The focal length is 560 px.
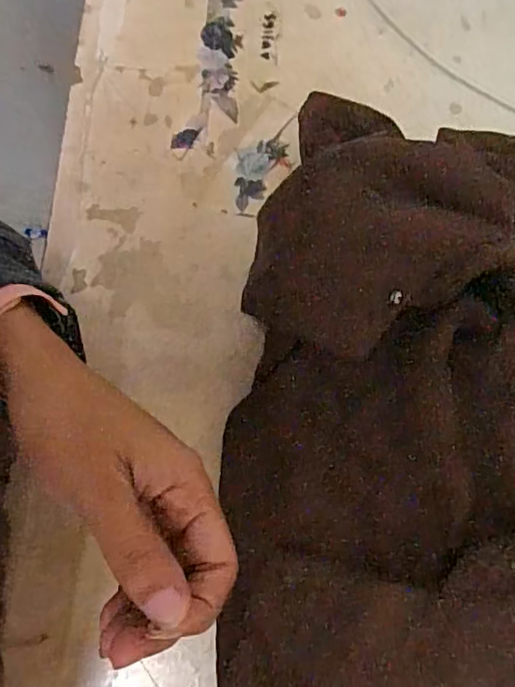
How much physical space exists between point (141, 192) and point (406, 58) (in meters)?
0.236

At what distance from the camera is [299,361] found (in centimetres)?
33.3

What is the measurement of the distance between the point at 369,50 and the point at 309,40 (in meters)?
0.048

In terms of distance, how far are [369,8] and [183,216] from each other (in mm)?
237

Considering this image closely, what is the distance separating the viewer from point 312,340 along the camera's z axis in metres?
0.329

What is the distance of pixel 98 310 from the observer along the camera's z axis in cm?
37.7

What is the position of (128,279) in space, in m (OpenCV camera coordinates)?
(-0.089, -0.044, 0.388)

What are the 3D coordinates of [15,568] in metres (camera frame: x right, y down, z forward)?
(-0.140, 0.131, 0.324)

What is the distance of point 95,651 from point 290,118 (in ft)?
1.247

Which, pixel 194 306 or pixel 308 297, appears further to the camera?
pixel 194 306

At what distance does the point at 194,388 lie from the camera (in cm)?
36.6

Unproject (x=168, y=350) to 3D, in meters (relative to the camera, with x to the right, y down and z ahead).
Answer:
(-0.060, 0.005, 0.373)

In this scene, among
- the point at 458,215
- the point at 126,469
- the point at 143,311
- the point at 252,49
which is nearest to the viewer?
the point at 126,469

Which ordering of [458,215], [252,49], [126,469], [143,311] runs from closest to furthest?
[126,469] → [458,215] → [143,311] → [252,49]

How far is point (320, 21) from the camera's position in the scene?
455 mm

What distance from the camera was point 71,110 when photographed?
0.429 meters

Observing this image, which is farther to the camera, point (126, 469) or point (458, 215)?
point (458, 215)

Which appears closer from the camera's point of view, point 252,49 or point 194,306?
point 194,306

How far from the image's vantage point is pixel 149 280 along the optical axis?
0.388m

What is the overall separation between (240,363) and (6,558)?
18.1 centimetres

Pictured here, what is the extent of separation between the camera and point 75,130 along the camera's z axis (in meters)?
0.425

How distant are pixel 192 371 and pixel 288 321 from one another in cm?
7.9

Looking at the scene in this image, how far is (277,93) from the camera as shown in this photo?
1.418 ft
